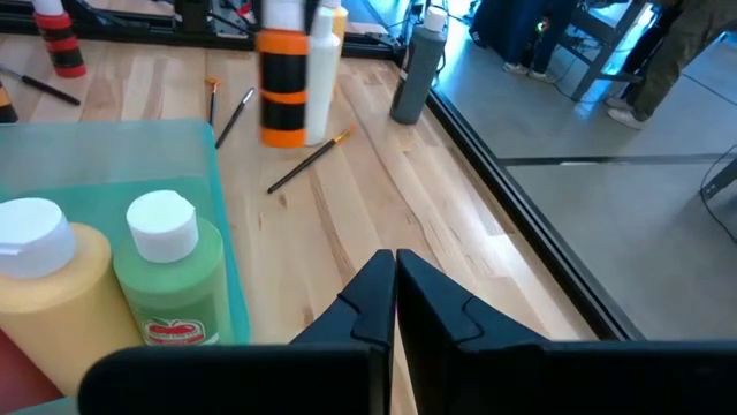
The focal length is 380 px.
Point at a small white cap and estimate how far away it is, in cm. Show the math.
Pixel: (162, 219)
Opposite edges: (153, 191), (175, 259)
Size in pixels = √((175 − 153)² + (259 − 191)²) = 71 px
Physical size ≈ 3.3 cm
Depth = focal length × physical size ÷ size in pixels = 380 × 3.3 ÷ 71 = 17.7 cm
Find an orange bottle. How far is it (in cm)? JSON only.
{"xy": [282, 42], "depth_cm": 23.4}
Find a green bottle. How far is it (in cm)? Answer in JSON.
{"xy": [167, 258], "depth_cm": 17.1}
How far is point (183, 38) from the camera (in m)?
0.603
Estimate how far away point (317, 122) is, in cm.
47.2
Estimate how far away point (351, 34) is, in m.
0.756
